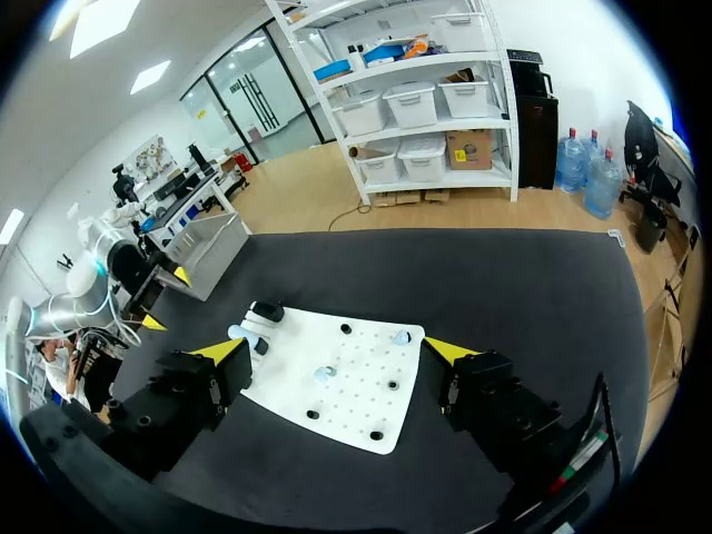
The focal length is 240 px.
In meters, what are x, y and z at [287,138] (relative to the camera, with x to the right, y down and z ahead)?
(-0.936, -2.085, 3.591)

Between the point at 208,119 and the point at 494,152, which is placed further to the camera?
the point at 208,119

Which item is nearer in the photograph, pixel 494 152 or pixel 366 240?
pixel 366 240

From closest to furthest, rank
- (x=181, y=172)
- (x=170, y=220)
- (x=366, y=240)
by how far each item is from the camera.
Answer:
(x=366, y=240) → (x=170, y=220) → (x=181, y=172)

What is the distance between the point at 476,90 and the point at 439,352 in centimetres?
144.5

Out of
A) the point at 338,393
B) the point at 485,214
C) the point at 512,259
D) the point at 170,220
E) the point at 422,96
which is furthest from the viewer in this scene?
the point at 170,220

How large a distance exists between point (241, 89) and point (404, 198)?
350.8 centimetres

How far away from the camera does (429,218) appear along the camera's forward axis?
1.487m

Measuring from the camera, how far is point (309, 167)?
9.443 ft

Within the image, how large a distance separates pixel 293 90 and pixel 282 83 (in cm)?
22.7

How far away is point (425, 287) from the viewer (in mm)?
305

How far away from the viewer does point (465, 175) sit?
1.382 meters

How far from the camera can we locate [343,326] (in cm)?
29.6

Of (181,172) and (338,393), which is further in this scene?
(181,172)

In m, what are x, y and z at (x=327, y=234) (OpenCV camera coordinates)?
(-0.029, -0.052, 0.473)

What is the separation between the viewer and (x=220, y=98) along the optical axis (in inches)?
123.34

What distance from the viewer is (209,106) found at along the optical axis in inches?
129.08

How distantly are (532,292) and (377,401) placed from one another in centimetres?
23.7

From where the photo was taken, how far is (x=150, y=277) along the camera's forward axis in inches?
12.70

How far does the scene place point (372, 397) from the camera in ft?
0.754

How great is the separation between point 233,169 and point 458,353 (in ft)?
14.385

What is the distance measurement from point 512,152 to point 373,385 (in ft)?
5.004

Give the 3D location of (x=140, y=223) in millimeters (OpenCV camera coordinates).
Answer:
(-1941, -355, 1631)
